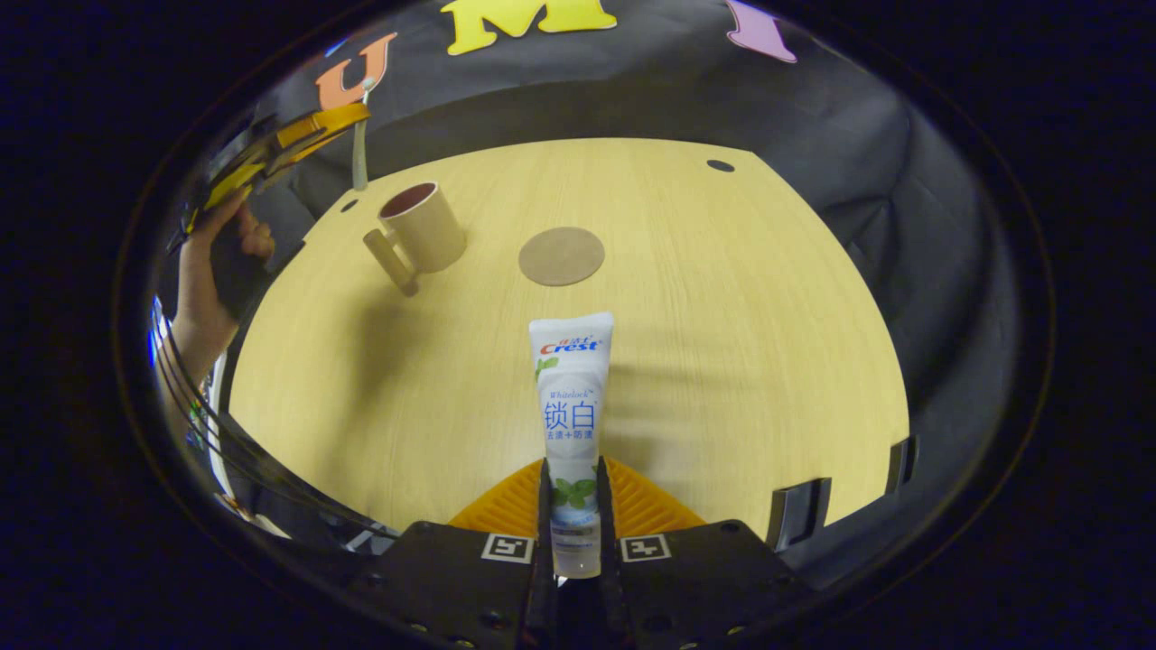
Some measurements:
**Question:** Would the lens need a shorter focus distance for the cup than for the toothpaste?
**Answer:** No

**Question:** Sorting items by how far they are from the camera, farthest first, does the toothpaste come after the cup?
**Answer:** Yes

